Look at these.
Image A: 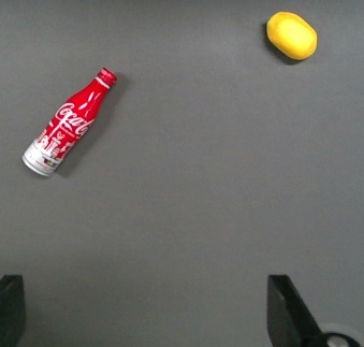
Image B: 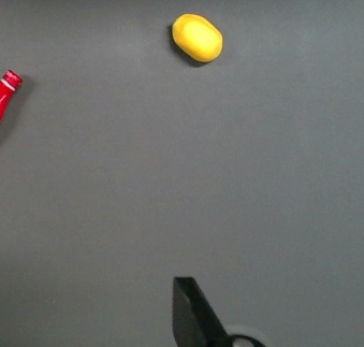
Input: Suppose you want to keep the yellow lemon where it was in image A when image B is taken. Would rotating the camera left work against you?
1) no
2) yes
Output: 1)
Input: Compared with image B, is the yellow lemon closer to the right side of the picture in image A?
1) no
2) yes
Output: 2)
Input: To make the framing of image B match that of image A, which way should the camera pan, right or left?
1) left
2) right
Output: 1)
